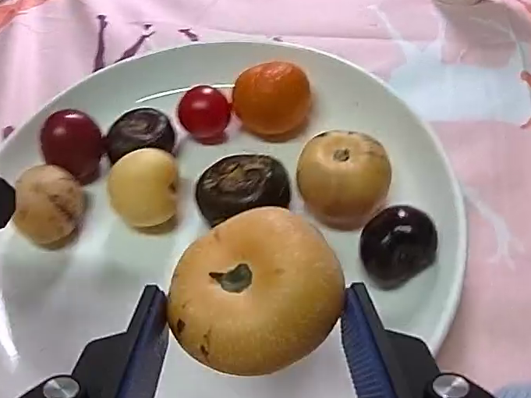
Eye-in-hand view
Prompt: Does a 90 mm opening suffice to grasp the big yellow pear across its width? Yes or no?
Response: yes

